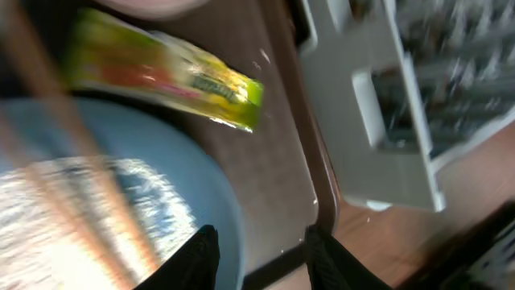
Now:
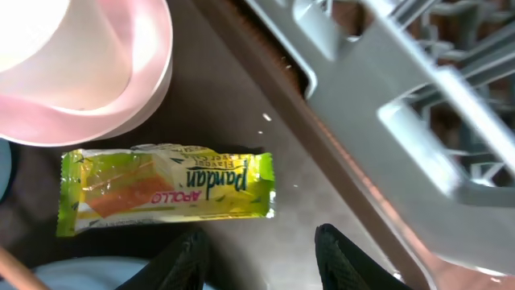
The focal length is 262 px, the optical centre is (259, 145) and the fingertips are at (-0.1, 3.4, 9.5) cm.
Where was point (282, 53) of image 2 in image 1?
[291, 5]
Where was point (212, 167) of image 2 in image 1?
[214, 77]
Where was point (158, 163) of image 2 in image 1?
[170, 58]
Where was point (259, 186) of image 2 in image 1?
[246, 106]
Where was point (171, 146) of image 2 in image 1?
[185, 46]
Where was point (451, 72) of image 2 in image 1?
[410, 61]
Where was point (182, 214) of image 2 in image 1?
[182, 104]
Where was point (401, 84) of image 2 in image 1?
[377, 58]
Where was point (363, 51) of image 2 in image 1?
[366, 33]
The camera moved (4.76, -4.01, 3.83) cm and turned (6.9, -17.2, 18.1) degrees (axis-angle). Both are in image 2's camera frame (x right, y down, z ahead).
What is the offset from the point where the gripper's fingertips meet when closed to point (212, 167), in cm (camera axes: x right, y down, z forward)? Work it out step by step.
In image 1: (214, 77)
Lens distortion: small
Corrected for the turn = (214, 77) rotated by (-6.9, 17.2, -18.1) degrees = (279, 115)
Shift in x = 279 - 212 = 67 px
Pixels from centre = 279 - 259 = 20 px
Depth = (focal length · move right - pixels from centre · move ahead) / shift = (262 · 4.76 - 20 · 3.83) / 67 = (1247.12 - 76.6) / 67 = 1170.52 / 67 = 17.5 cm
Right of the camera = (x - centre x) · depth / focal length = (212 - 259) · 17.5 / 262 = -3.1 cm
Down from the camera = (y - centre y) · depth / focal length = (167 - 145) · 17.5 / 262 = 1.5 cm
Offset = (right, down, depth) - fingertips = (-3.1, 1.5, 17.5) - (-0.1, 3.4, 9.5) = (-3.0, -1.9, 8.0) cm
Between the fingers? no
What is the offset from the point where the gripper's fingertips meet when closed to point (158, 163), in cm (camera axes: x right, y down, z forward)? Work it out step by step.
In image 1: (170, 58)
Lens distortion: small
Corrected for the turn = (170, 58) rotated by (-6.9, 17.2, -18.1) degrees = (236, 113)
Shift in x = 236 - 158 = 78 px
Pixels from centre = 236 - 259 = -23 px
Depth = (focal length · move right - pixels from centre · move ahead) / shift = (262 · 4.76 - (-23) · 3.83) / 78 = (1247.12 - (-88.09)) / 78 = 1335.21 / 78 = 17.1 cm
Right of the camera = (x - centre x) · depth / focal length = (158 - 259) · 17.1 / 262 = -6.6 cm
Down from the camera = (y - centre y) · depth / focal length = (163 - 145) · 17.1 / 262 = 1.2 cm
Offset = (right, down, depth) - fingertips = (-6.6, 1.2, 17.1) - (-0.1, 3.4, 9.5) = (-6.5, -2.2, 7.6) cm
Between the fingers? no
